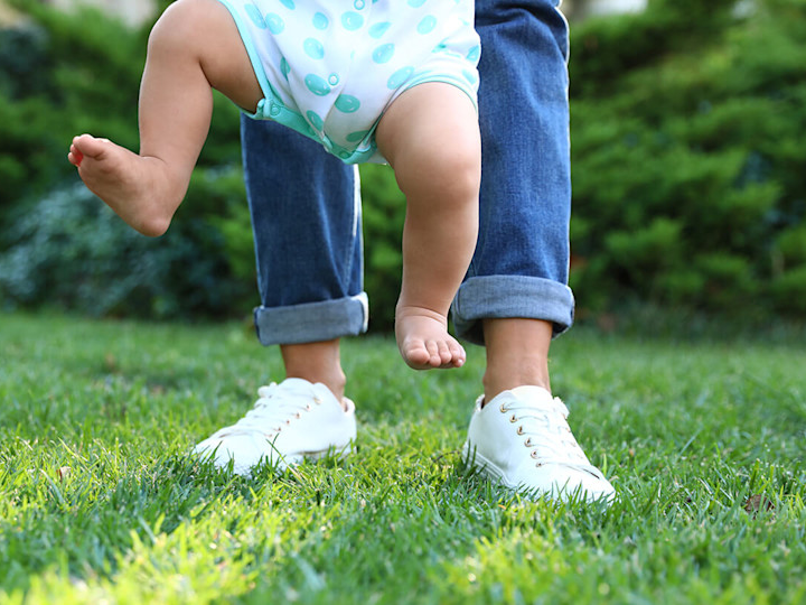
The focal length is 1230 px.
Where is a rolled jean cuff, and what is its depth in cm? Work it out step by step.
Pixel: (511, 303)
Edges: (453, 307), (572, 299)
Size in the image = √((572 - 453)² + (307 - 299)²) = 119 px
True size ≈ 13.9 cm
Distance = focal length × true size / size in the image = 1230 × 13.9 / 119 = 143.7 cm
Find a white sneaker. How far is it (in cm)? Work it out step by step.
Pixel: (284, 428)
Edges: (194, 453), (355, 408)
Size in the image = √((355 - 194)² + (453 - 408)²) = 167 px
True size ≈ 20.8 cm
Distance = focal length × true size / size in the image = 1230 × 20.8 / 167 = 153.2 cm
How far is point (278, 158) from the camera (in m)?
1.60
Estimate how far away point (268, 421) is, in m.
1.52
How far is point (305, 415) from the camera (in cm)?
153.1
